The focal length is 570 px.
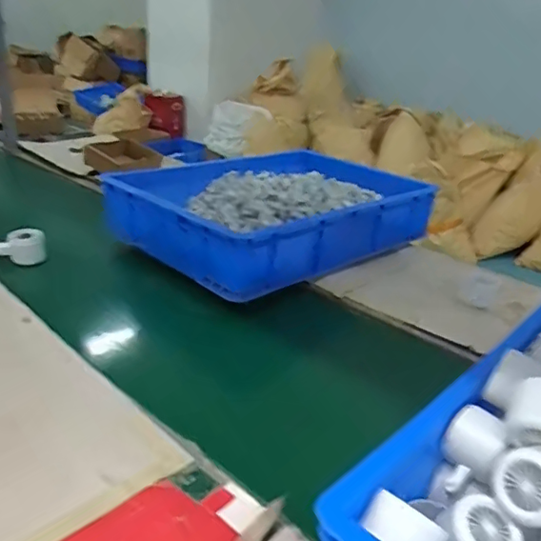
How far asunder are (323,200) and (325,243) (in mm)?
118

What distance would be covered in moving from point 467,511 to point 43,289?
0.864 meters

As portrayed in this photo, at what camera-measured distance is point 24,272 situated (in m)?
1.050

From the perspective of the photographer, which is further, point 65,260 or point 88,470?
point 65,260

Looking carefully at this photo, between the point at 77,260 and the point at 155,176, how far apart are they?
23.0 centimetres

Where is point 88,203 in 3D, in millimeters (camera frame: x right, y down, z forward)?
(-461, -170, 1442)

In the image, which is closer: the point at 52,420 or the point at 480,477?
the point at 480,477

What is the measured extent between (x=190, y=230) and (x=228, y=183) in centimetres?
33.9

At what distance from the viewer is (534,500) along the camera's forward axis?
1.398 ft

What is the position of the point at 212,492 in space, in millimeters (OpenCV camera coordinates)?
(-57, 222, 564)

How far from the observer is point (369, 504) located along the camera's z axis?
43.2 cm

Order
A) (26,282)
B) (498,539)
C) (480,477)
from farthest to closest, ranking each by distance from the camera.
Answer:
(26,282), (480,477), (498,539)

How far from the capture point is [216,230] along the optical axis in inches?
35.50

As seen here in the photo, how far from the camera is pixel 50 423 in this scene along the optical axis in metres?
0.654

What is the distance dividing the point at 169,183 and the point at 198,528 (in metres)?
0.781

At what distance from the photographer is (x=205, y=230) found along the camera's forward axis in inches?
36.34

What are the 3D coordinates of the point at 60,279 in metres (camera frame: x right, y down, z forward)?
(-0.396, 0.017, 1.075)

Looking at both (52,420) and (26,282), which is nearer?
(52,420)

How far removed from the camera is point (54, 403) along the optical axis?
2.235ft

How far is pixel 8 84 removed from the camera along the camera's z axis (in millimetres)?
2052

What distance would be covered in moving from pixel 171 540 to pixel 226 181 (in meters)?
0.854

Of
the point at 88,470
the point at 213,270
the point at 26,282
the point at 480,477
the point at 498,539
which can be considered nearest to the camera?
the point at 498,539

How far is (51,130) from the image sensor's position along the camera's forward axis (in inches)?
73.99
